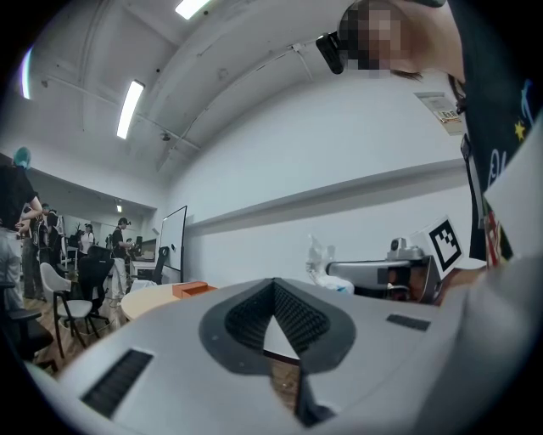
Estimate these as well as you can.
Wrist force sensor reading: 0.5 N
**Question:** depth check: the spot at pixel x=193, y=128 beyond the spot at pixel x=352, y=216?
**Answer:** Yes

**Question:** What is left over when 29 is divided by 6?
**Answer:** The remainder is 5.

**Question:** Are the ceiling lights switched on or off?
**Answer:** The ceiling lights are switched on.

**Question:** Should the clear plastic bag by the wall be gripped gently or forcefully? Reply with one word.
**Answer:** Gently

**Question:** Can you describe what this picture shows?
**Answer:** A wide-angle view past a gripper shows a white room with ceiling lights, a whiteboard, chairs, a round table and several people standing around.

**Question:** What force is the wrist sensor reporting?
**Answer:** 0.5 N

